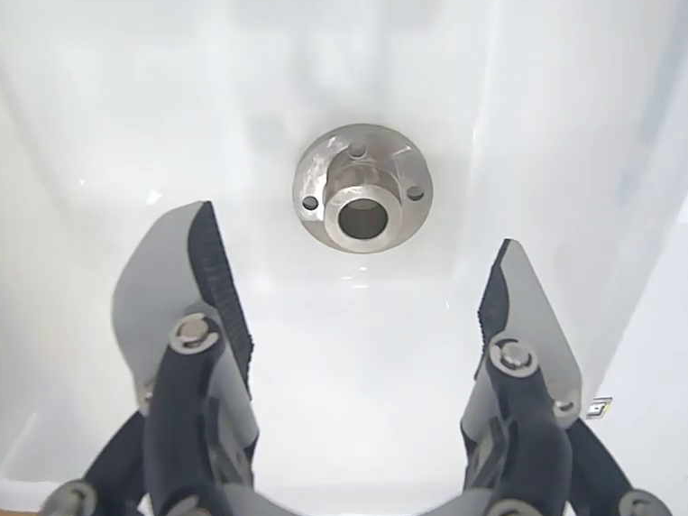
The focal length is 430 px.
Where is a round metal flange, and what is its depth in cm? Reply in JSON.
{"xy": [363, 188], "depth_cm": 15.4}
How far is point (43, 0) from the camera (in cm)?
13.6
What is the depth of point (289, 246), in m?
0.197
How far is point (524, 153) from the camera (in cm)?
17.2
